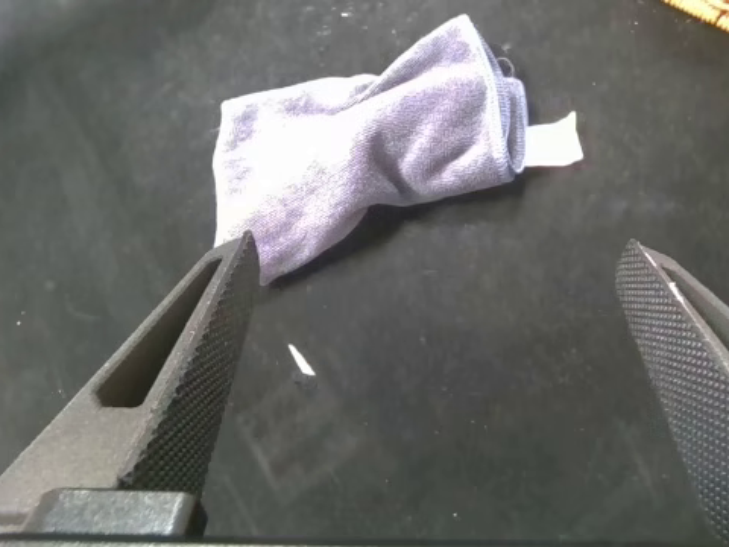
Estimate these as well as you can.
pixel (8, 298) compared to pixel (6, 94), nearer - pixel (8, 298)
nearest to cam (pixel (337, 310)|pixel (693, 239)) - pixel (693, 239)
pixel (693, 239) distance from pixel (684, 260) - 0.01 metres
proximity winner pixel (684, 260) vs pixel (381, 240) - pixel (684, 260)
